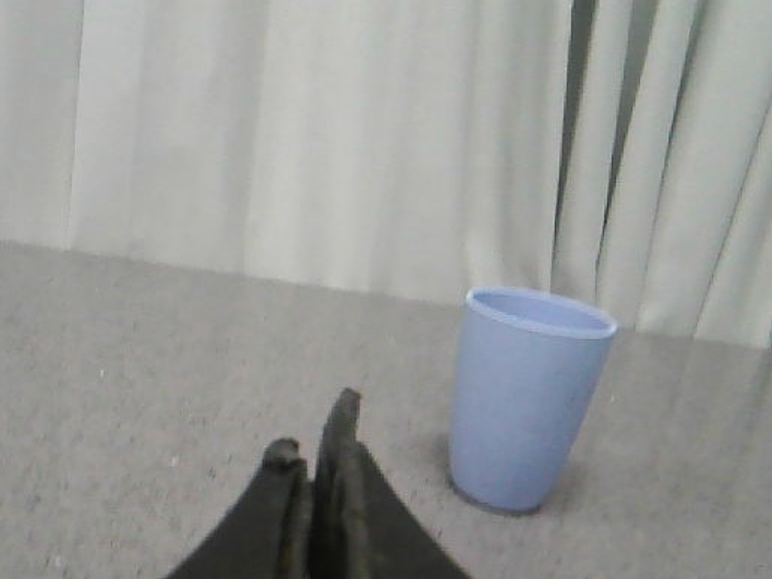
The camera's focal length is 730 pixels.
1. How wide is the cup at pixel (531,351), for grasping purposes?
Around 6.8 cm, I'd say.
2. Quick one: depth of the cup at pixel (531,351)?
It's about 36.5 cm away.
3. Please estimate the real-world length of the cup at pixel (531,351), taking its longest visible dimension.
It comes to about 12.6 cm.
